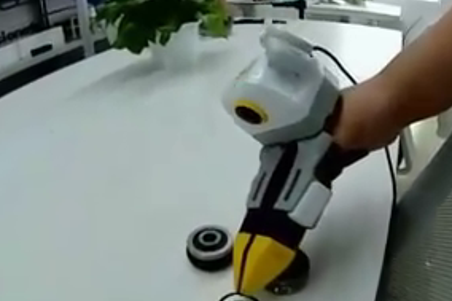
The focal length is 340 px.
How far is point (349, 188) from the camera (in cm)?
38.5
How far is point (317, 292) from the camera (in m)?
0.269
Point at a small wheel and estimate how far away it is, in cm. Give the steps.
Location: (207, 249)
Opposite edges: (209, 226), (209, 271)
Apparent span = 271 - 226 = 45 px
Real span: about 4.0 cm
Depth = focal length * real span / apparent span = 340 * 4.0 / 45 = 30.2 cm
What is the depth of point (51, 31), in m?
2.040
